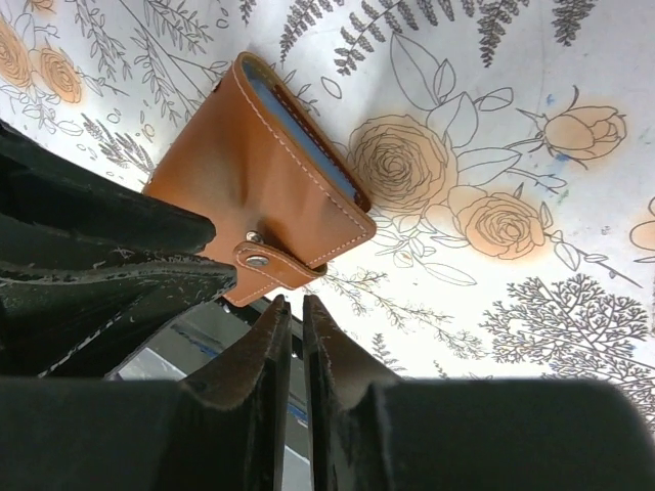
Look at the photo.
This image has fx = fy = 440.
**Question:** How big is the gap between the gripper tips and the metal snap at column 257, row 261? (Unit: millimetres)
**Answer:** The metal snap at column 257, row 261 is 46 mm away.

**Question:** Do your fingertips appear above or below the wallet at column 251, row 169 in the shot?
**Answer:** The fingertips appear below the wallet at column 251, row 169 in the shot.

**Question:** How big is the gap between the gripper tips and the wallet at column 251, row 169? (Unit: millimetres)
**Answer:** The wallet at column 251, row 169 is 54 mm away.

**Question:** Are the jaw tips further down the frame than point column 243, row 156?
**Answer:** Yes.

